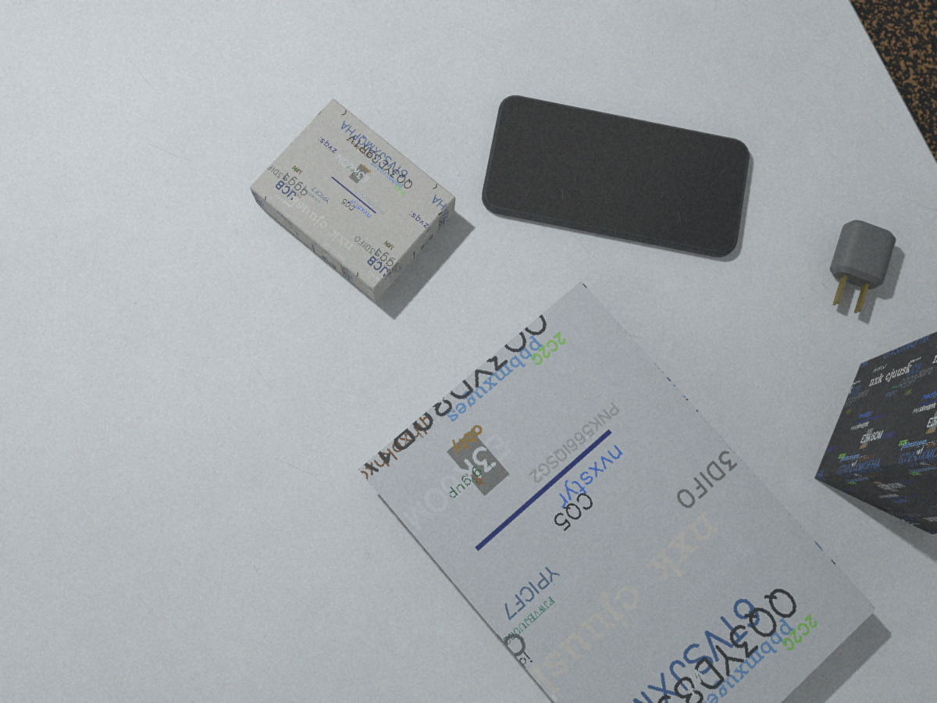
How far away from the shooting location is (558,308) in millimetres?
539

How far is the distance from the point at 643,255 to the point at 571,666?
228 millimetres

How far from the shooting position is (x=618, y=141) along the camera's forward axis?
1.889 ft

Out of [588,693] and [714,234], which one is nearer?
[588,693]

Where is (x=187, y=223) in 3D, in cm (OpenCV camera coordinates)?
(-15.7, -7.1, 56.3)

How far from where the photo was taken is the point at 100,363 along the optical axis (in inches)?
21.50

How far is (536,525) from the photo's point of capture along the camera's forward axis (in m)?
0.516

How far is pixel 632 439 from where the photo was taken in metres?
0.527

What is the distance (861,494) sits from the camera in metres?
0.536

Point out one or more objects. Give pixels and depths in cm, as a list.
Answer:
- box [354,199]: 54.2 cm
- book [613,526]: 51.8 cm

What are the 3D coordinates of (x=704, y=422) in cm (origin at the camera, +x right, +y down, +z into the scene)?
(12.4, 3.7, 53.1)

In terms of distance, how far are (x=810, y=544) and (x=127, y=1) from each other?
1.599ft

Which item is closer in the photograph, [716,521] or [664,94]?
[716,521]

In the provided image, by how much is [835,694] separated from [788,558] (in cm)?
8.0

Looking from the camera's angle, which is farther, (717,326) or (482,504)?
(717,326)

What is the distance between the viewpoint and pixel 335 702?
51.8cm

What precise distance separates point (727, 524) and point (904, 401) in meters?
0.107

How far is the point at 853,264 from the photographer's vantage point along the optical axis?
21.95 inches
